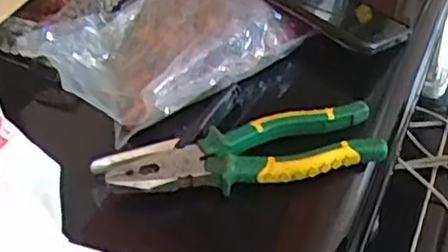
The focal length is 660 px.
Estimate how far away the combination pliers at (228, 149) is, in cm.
47.3
